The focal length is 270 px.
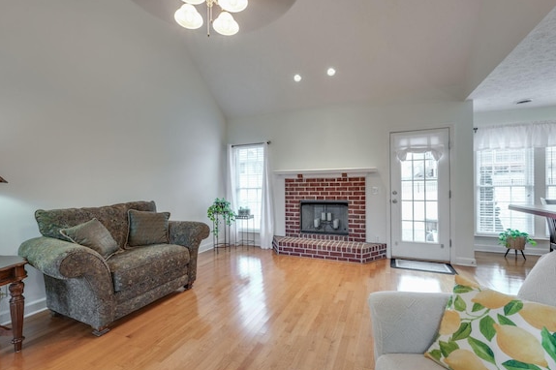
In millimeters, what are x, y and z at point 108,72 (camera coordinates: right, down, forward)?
(-1988, -1313, 3066)

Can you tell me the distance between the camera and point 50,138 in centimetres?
253

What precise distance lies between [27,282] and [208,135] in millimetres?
3173

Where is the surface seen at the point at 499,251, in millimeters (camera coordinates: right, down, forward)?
(3587, 1084, 4465)

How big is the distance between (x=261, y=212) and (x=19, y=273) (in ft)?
11.1

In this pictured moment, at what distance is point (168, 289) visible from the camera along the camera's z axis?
8.62 ft

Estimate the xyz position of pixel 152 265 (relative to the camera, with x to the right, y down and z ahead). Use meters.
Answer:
(-1.15, 0.74, 2.41)

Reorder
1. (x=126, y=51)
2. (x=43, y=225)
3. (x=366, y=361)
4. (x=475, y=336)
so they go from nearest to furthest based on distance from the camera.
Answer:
1. (x=475, y=336)
2. (x=366, y=361)
3. (x=43, y=225)
4. (x=126, y=51)

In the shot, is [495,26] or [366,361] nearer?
[366,361]

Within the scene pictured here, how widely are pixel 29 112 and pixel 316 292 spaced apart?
129 inches

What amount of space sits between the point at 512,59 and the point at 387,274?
260cm

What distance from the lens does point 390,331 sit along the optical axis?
1149 millimetres

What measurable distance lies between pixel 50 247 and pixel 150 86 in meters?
2.46

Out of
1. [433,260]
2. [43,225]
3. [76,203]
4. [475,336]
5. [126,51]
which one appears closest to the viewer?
[475,336]

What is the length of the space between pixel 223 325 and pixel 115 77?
304cm

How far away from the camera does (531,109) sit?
4.31 m

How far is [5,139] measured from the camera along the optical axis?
7.28ft

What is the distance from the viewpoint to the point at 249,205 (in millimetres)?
5074

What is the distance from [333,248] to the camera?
162 inches

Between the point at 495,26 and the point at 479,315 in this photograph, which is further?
the point at 495,26

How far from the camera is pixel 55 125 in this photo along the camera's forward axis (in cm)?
258

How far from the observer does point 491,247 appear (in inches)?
178

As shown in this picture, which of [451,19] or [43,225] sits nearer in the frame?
[43,225]
